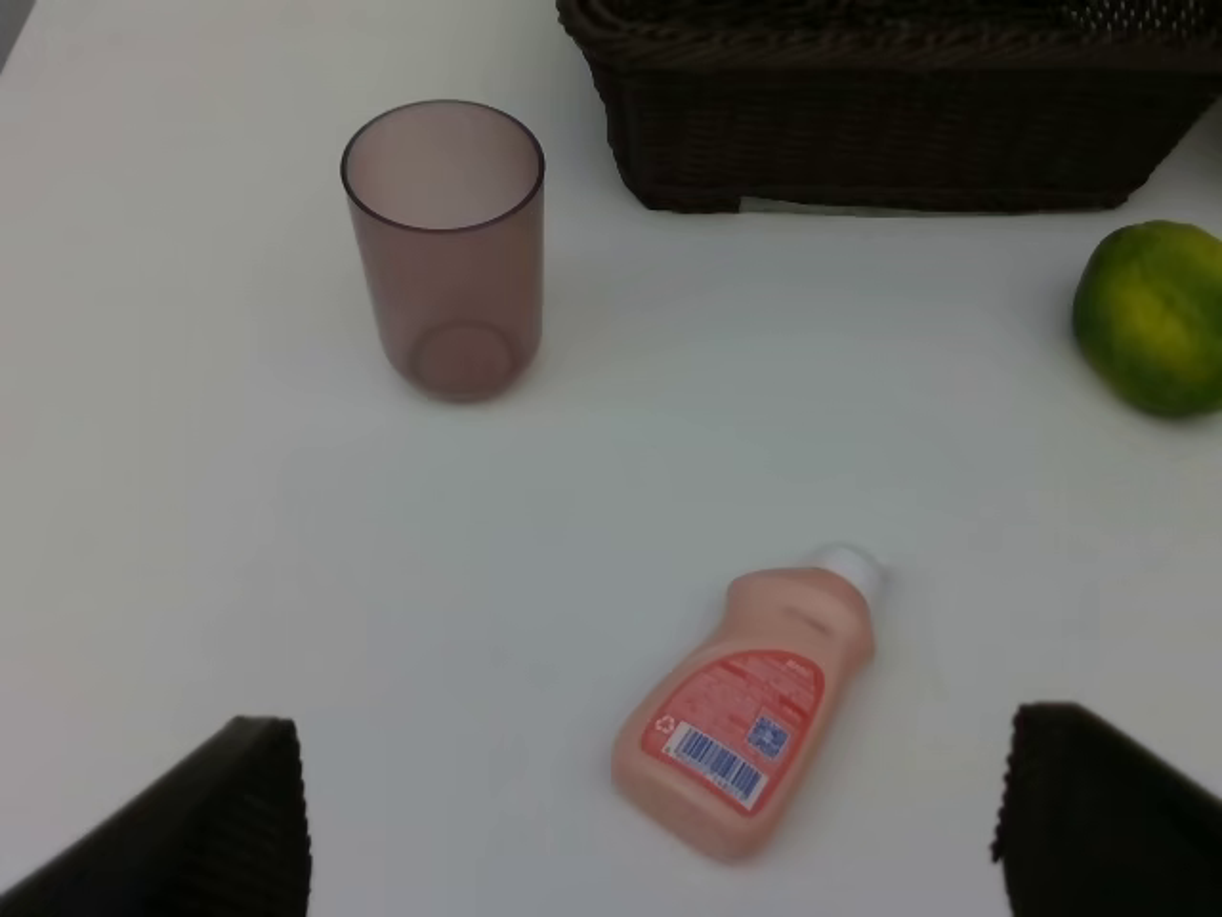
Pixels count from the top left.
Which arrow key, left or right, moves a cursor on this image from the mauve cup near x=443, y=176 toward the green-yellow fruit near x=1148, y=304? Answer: right
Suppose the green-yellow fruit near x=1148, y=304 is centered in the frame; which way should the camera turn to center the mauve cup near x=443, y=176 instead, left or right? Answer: left
